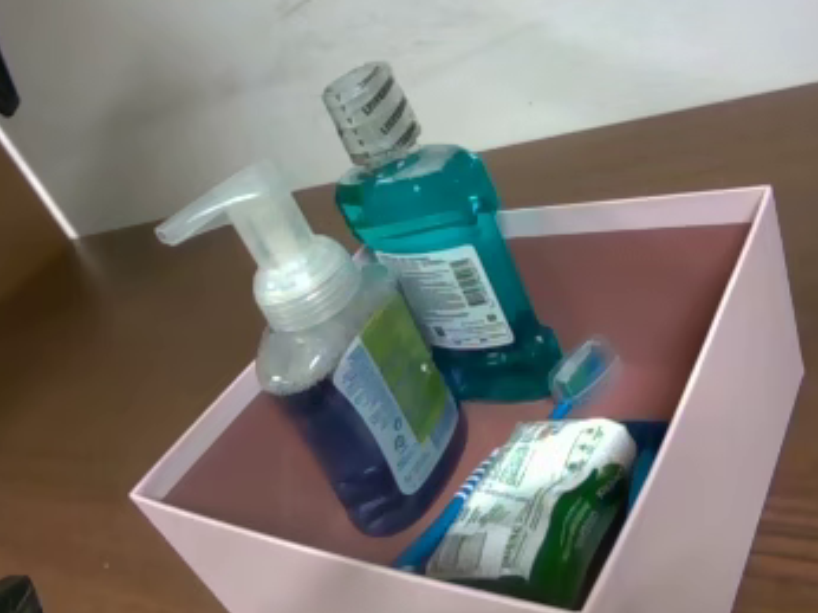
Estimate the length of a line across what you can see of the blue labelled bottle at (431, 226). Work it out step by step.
Actual size ≈ 17.3 cm
Edges: (354, 72), (517, 398)
Apparent size = √((517 - 354)² + (398 - 72)²) = 364 px
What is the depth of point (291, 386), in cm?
30.4
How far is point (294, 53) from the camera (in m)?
0.725
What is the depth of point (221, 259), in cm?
75.0
